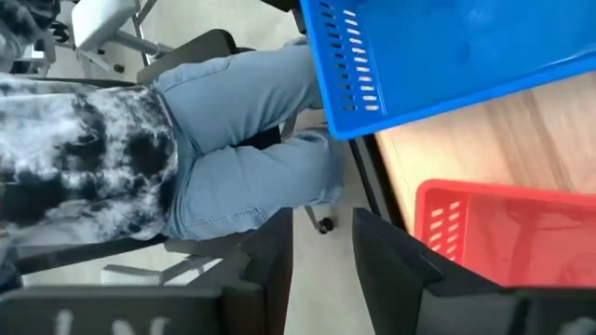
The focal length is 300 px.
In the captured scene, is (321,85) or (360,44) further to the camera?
(360,44)

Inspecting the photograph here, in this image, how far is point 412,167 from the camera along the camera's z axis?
0.211 meters

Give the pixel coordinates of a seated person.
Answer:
[186, 159]

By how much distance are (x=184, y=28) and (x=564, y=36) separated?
3.486 feet

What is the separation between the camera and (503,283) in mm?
183

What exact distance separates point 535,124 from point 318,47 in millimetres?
131

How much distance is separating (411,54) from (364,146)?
71 millimetres

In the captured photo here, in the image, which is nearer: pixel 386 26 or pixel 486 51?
pixel 486 51

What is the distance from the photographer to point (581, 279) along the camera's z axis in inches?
6.35

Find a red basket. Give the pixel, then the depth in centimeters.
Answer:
(504, 232), 18.0 centimeters

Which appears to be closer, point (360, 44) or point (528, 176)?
point (528, 176)

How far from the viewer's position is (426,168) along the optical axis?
0.673 feet

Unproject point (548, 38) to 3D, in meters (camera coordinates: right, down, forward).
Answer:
(0.132, -0.069, 0.158)

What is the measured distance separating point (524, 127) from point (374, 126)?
8.5 centimetres

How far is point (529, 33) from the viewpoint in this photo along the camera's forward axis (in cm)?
16.2

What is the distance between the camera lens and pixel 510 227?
178 millimetres

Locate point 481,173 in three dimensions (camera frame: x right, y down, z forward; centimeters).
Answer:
(11.3, 0.3, 18.5)

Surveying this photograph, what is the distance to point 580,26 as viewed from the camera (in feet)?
0.493

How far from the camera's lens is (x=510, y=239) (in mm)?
179
